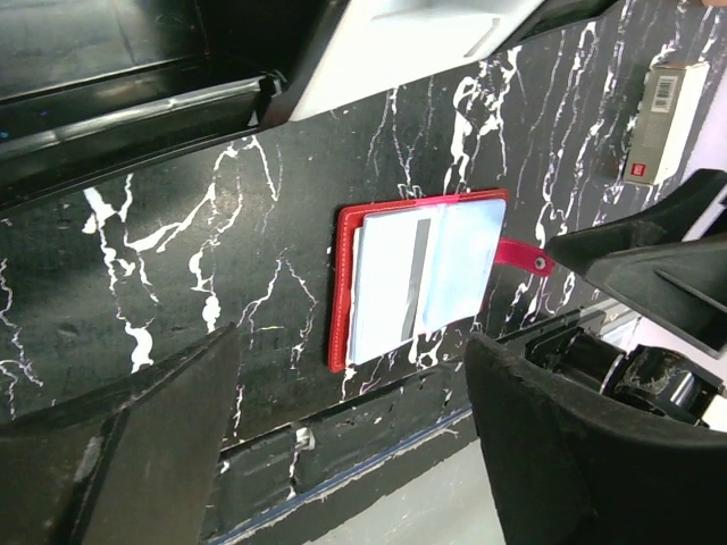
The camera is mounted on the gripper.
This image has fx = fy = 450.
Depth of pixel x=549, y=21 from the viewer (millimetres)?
I'd estimate 231 millimetres.

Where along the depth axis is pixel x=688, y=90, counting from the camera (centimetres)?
It's 42.4 centimetres away.

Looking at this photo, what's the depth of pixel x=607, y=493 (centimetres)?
Depth: 6.1 centimetres.

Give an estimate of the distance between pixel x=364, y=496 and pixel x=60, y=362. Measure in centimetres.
27.6 centimetres or so.

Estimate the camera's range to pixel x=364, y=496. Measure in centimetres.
Depth: 37.0 centimetres.

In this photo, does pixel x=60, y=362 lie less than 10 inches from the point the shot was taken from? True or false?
True

